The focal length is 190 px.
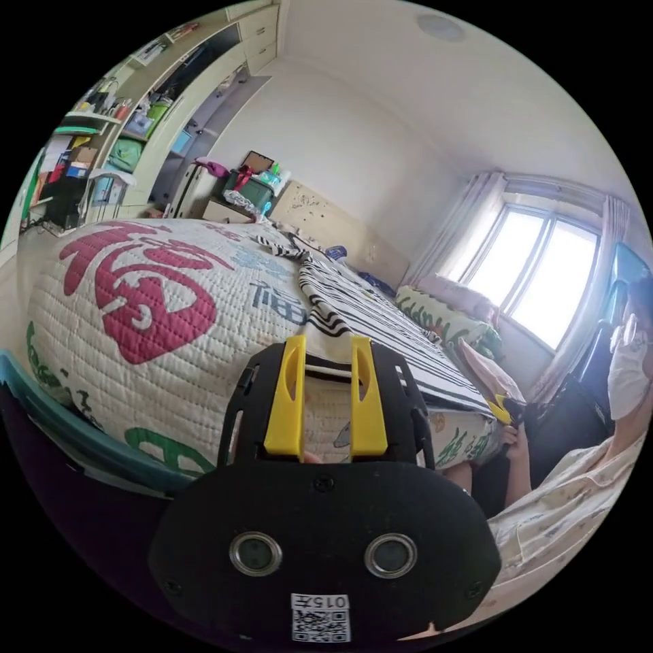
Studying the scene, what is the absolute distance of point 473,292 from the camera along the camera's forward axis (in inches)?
63.48

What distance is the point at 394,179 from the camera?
261.3cm

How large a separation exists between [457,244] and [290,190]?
8.997 ft

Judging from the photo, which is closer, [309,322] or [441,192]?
[309,322]

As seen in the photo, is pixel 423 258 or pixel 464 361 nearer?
pixel 464 361

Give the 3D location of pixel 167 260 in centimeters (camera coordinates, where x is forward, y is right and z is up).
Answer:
(21.4, -24.8, 11.2)

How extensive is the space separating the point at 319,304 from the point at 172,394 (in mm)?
341

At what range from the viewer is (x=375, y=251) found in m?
3.247

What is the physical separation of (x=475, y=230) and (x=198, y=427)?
3672 millimetres

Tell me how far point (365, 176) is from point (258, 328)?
3539 millimetres

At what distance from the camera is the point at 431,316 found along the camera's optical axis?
5.852 ft

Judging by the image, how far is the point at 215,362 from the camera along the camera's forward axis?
0.719 feet

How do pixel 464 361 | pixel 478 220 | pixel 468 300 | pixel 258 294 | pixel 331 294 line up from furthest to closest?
pixel 478 220 → pixel 468 300 → pixel 464 361 → pixel 331 294 → pixel 258 294

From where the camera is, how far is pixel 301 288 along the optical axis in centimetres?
51.9

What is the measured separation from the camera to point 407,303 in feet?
7.050

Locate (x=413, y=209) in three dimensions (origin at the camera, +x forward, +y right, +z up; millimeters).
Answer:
(2953, 1556, 2332)

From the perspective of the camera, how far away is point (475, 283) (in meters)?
2.524

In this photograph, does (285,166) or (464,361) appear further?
(285,166)

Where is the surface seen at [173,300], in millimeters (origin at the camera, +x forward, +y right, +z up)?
(198, -205, 43)

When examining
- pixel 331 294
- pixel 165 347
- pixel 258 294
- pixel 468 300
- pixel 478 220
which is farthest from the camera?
pixel 478 220

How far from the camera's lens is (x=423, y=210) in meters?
2.971

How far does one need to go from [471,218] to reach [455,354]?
2.734 meters

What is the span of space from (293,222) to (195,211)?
1483 millimetres
